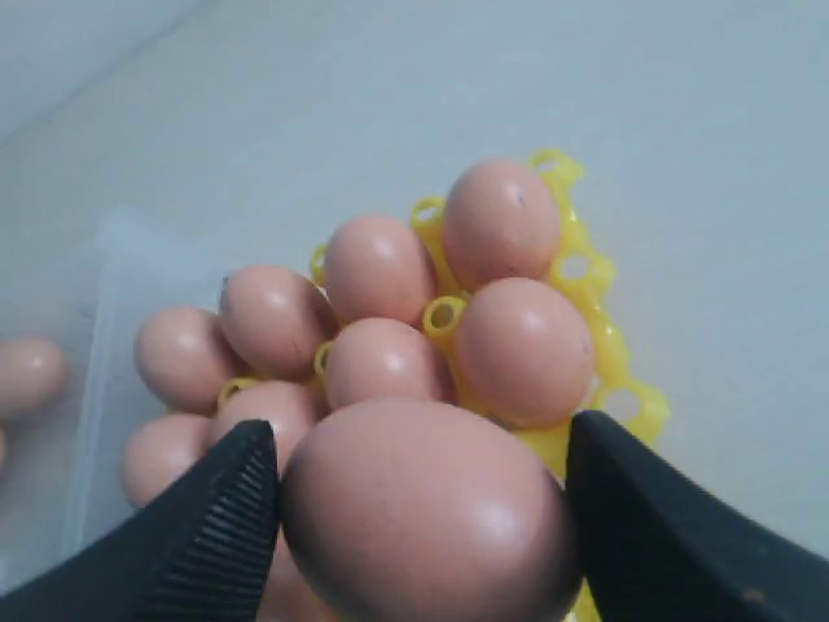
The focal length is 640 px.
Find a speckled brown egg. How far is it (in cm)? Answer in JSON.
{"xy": [522, 340], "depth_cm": 18.1}
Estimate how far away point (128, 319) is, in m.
0.294
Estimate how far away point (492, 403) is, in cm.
19.5
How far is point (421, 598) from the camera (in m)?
0.093
